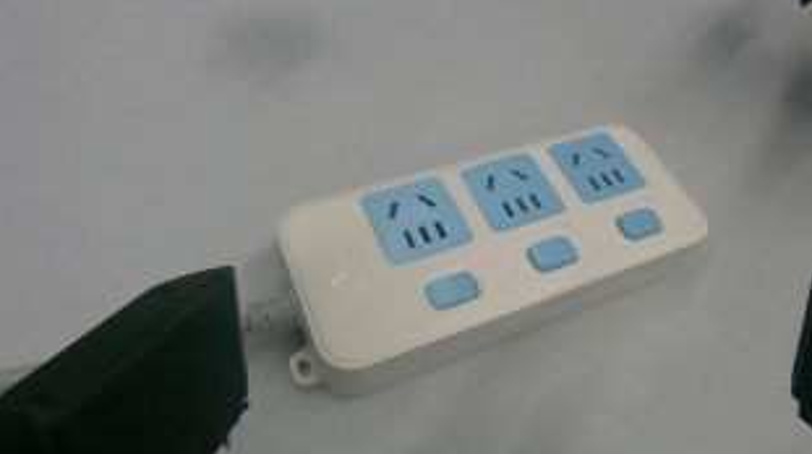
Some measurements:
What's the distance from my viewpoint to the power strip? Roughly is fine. roughly 209 mm
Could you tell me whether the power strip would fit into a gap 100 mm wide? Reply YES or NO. YES
